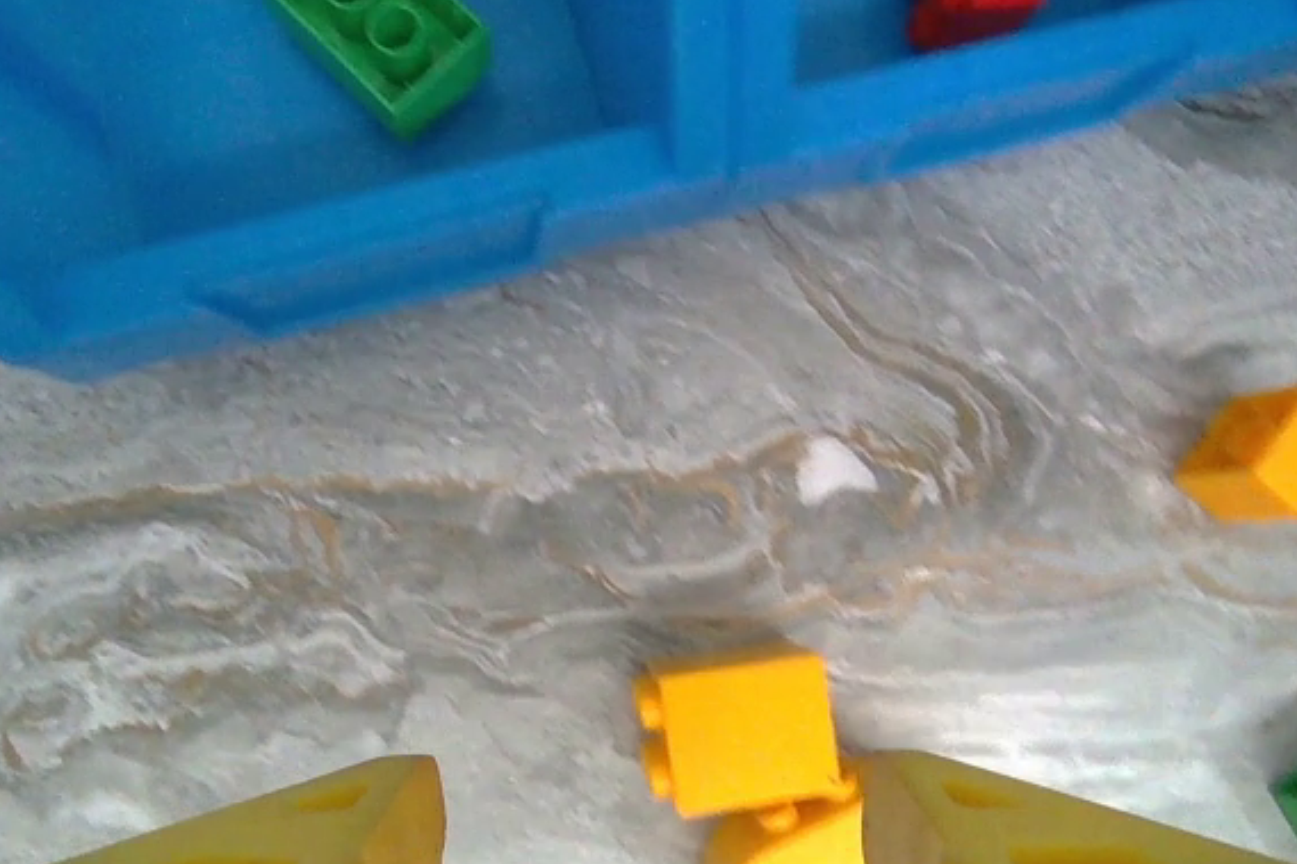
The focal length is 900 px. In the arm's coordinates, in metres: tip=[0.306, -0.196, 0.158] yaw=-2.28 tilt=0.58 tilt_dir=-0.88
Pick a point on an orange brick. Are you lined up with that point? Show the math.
Orange brick: at (741, 730)
Going straight down, the gripper lands at: (592, 667)
Offset right in the image ≈ 0.033 m
Offset up in the image ≈ -0.011 m
Image right, in the arm's axes = (cos(yaw), sin(yaw)) = (cos(-2.28), sin(-2.28)) = (-0.651, -0.759)
Image up, in the arm's axes = (-sin(yaw), cos(yaw)) = (0.759, -0.651)
Move = offset right × image right + offset up × image up = 0.033 × (-0.651, -0.759) + (-0.011) × (0.759, -0.651) = (-0.030, -0.018) m
Target = tip + move = (0.306, -0.196) + (-0.030, -0.018) = (0.276, -0.214) m
Length of the move = √((-0.030)² + (-0.018)²) = 0.035 m
Lined up (within 0.02 m)? 0.035 ≥ 0.02, so no
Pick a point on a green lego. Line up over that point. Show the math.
Green lego: at (372, 21)
Going straight down, the gripper lands at: (592, 667)
Offset right in the image ≈ -0.055 m
Offset up in the image ≈ 0.156 m
Image right, in the arm's axes = (cos(yaw), sin(yaw)) = (cos(-2.28), sin(-2.28)) = (-0.651, -0.759)
Image up, in the arm's axes = (-sin(yaw), cos(yaw)) = (0.759, -0.651)
Move = offset right × image right + offset up × image up = -0.055 × (-0.651, -0.759) + 0.156 × (0.759, -0.651) = (0.154, -0.060) m
Target = tip + move = (0.306, -0.196) + (0.154, -0.060) = (0.460, -0.256) m
Length of the move = √(0.154² + (-0.060)²) = 0.165 m
Already lined up (within 0.02 m)? 0.165 ≥ 0.02, so no
